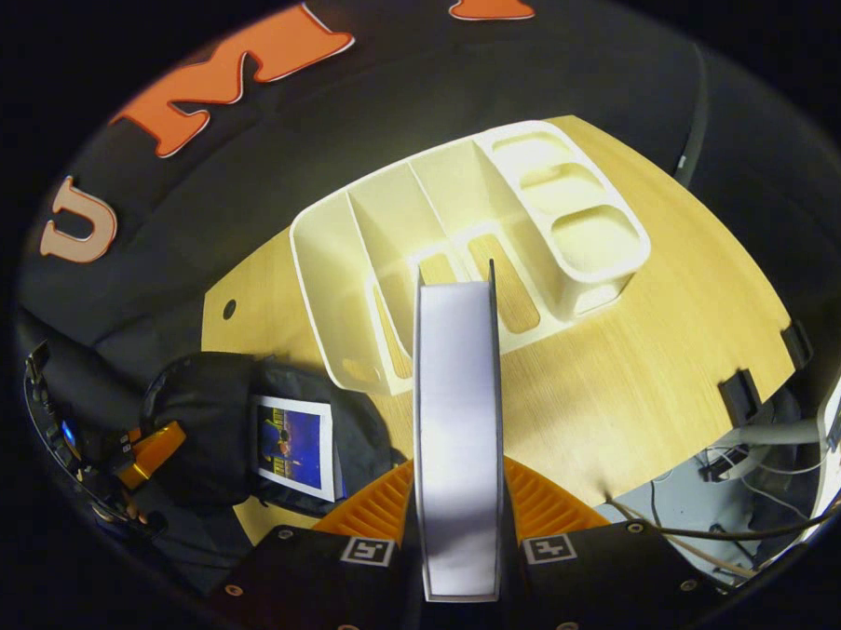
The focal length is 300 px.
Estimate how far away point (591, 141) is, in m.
0.419
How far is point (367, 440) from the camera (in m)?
0.353
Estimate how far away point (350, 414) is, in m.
0.363
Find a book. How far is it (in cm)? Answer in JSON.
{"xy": [457, 418], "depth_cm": 10.3}
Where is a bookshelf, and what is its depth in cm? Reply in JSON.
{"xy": [450, 233], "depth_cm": 42.5}
